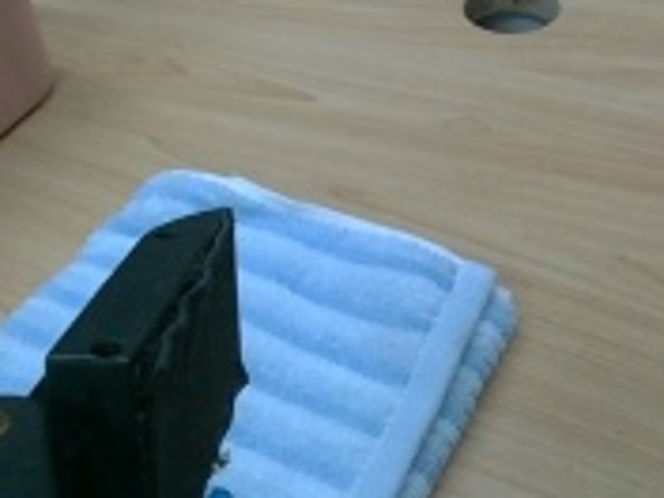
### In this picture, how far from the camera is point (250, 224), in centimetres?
29.7 centimetres

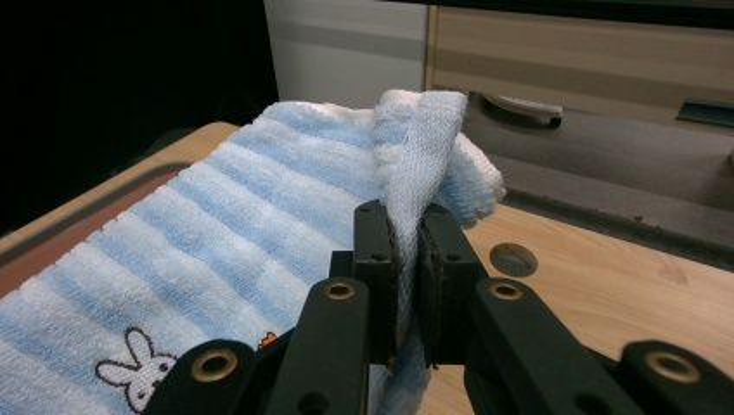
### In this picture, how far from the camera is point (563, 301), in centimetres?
35.6 centimetres

